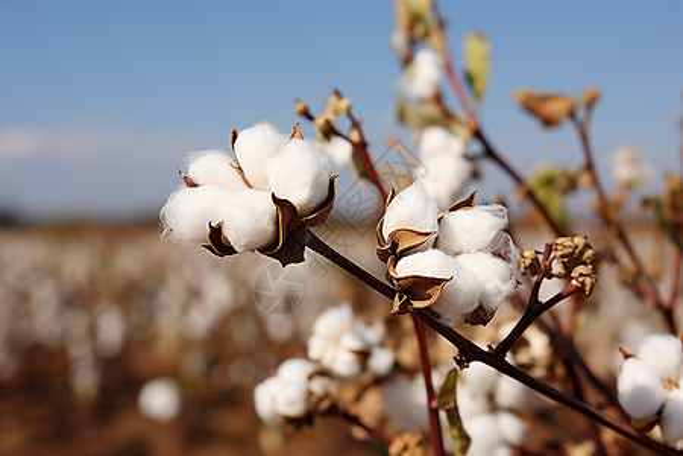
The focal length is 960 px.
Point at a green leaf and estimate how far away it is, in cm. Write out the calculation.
Location: (477, 64)
Edges: (475, 32), (478, 104)
Size in pixels = √((478 − 475)² + (104 − 32)²) = 72 px
Actual size ≈ 4.0 cm
Depth = focal length × actual size ÷ size in pixels = 960 × 4.0 ÷ 72 = 53.3 cm
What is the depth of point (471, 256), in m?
0.285
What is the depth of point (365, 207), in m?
0.364
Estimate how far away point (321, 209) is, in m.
0.275
